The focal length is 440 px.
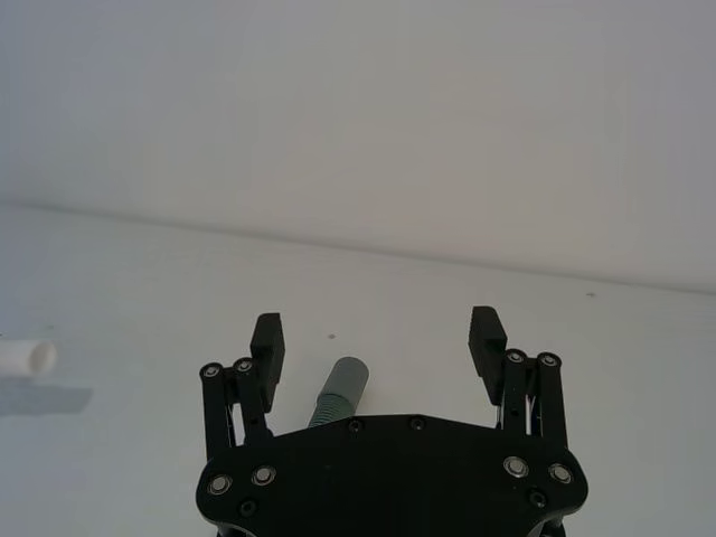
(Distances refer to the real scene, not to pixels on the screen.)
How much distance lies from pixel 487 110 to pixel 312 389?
29.7 centimetres

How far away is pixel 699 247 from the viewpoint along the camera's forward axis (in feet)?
1.47

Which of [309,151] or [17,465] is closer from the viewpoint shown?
[17,465]

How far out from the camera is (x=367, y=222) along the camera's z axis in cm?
50.5

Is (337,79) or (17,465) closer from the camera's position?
(17,465)

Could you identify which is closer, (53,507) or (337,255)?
(53,507)

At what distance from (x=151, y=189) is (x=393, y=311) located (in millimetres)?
339

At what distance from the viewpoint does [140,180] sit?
1.749ft

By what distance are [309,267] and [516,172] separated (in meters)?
0.24

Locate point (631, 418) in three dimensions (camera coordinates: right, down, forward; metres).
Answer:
(0.205, 0.114, 0.329)

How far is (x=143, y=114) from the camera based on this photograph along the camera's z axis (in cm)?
48.3

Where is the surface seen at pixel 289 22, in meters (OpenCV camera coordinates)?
(-0.065, -0.226, 0.401)

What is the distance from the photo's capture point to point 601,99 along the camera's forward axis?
389 mm

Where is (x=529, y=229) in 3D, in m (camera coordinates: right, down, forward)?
(0.182, -0.041, 0.472)

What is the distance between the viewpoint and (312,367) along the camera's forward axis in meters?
0.36

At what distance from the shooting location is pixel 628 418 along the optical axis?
12.94 inches

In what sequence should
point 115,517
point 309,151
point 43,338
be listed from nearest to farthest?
1. point 115,517
2. point 43,338
3. point 309,151

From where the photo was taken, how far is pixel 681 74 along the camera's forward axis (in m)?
0.37

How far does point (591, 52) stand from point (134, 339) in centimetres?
46.2

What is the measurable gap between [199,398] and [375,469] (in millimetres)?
258

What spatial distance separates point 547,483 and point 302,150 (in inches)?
16.64

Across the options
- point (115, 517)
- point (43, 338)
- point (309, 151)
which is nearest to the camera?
point (115, 517)

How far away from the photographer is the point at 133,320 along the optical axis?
399mm
